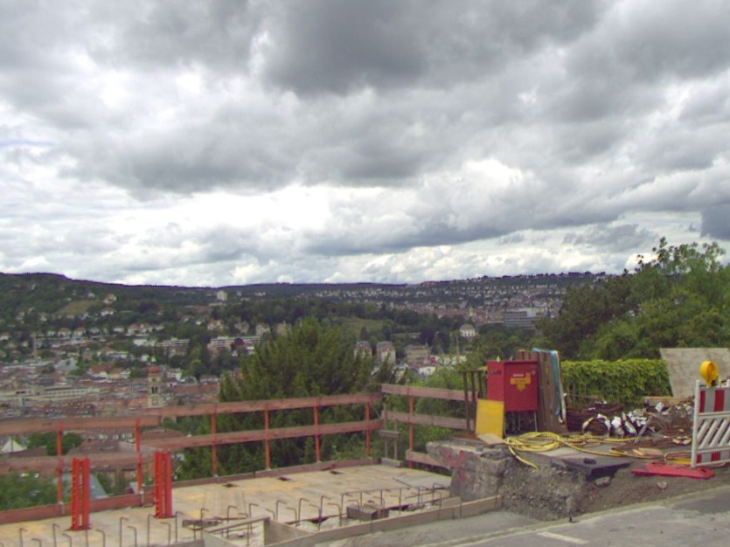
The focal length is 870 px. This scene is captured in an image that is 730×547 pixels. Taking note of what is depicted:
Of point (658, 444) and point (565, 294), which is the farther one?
point (565, 294)

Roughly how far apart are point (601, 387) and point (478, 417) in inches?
107

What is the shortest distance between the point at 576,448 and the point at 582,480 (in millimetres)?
1078

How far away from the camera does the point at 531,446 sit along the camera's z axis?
10936 mm

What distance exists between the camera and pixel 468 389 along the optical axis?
50.4ft

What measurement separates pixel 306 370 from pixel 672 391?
27.3 ft

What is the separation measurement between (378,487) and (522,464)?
2.33m

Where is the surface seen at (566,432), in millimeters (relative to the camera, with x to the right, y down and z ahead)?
(2905, 2201, 12230)

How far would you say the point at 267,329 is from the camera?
21.2 m

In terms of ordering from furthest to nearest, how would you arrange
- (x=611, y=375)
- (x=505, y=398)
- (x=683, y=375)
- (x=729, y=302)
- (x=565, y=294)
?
(x=565, y=294)
(x=729, y=302)
(x=683, y=375)
(x=611, y=375)
(x=505, y=398)

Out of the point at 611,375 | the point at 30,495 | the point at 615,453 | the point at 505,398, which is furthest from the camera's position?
the point at 30,495

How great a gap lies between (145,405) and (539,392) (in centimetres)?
572

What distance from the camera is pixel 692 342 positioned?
19.1 meters

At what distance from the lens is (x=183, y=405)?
1292 centimetres

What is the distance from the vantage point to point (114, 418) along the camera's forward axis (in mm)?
11072

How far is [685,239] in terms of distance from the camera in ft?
176

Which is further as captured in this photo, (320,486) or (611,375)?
(611,375)

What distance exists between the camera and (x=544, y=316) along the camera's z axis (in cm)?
6461

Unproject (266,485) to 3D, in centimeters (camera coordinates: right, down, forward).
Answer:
(-142, 296, 1252)

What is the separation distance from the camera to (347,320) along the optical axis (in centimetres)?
2111

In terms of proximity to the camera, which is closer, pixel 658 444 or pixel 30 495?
pixel 658 444

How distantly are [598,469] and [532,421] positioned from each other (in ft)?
9.28

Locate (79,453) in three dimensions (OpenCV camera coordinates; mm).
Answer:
(-3484, 2142, 10746)
